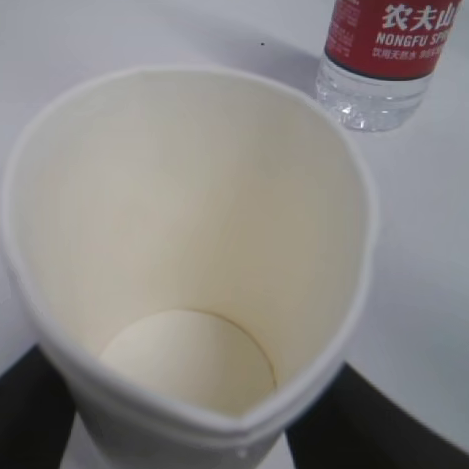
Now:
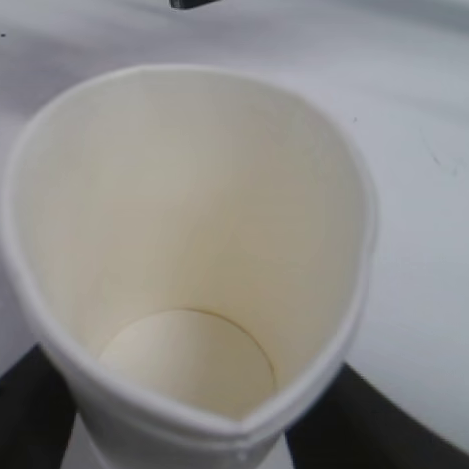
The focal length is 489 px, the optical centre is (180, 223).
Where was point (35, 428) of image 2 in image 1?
on the gripper
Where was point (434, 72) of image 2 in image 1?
out of view
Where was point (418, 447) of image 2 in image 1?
on the gripper
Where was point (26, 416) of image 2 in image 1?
on the gripper
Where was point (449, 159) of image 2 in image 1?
out of view
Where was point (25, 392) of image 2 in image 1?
on the gripper
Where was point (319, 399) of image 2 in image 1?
on the gripper
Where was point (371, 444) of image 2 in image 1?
on the gripper
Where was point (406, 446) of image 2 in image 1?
on the gripper
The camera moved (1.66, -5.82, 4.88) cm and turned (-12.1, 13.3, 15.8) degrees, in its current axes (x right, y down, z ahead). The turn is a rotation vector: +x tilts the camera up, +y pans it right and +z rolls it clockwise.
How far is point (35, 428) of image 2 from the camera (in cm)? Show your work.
In image 1: it moves with the camera, so can't triangulate
Estimated depth ≈ 7.9 cm
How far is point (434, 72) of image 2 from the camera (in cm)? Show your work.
In image 1: out of view, so can't triangulate
Estimated depth ≈ 32.5 cm
